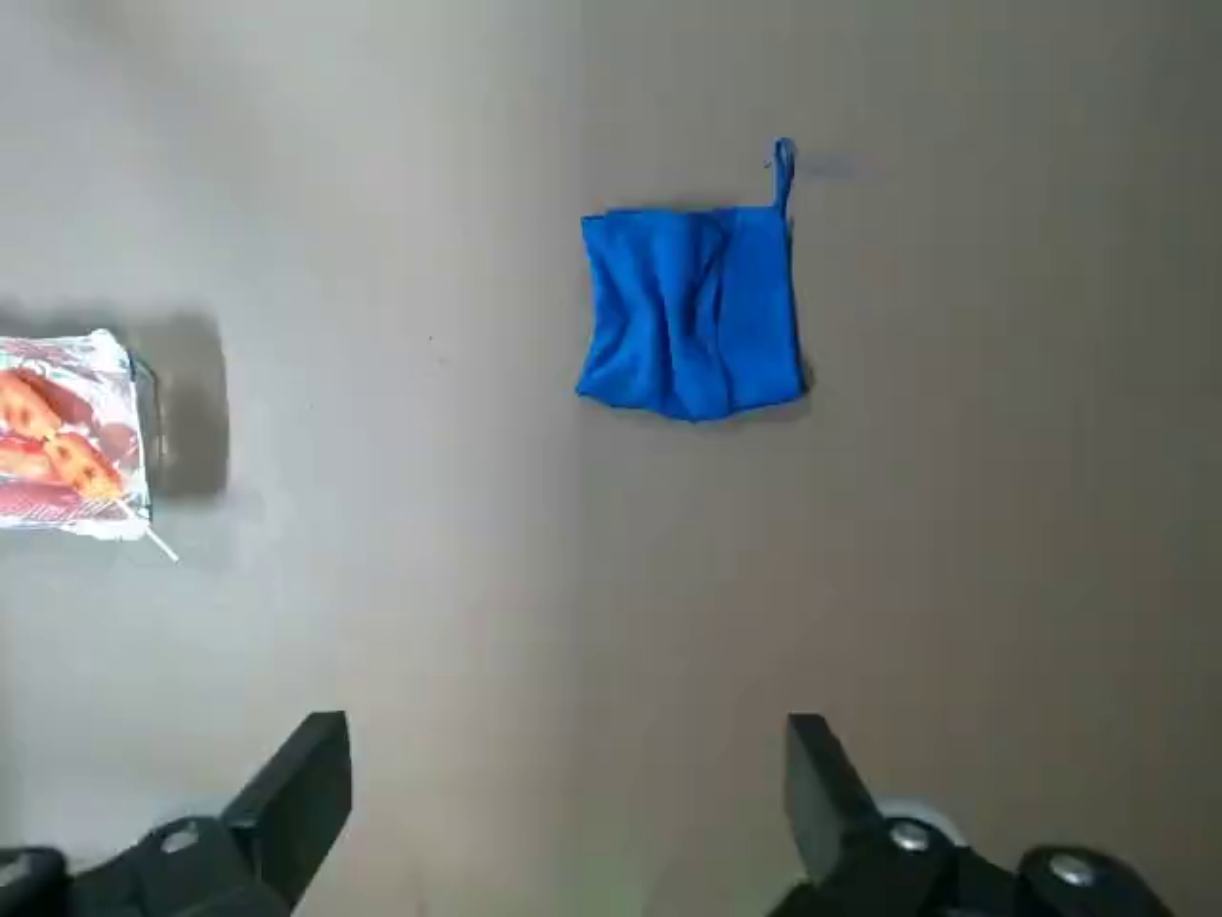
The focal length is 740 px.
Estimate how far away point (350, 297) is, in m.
0.557
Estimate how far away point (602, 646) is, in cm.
60.0
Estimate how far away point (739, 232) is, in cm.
52.5
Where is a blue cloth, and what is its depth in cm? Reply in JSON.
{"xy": [694, 342], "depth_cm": 53.6}
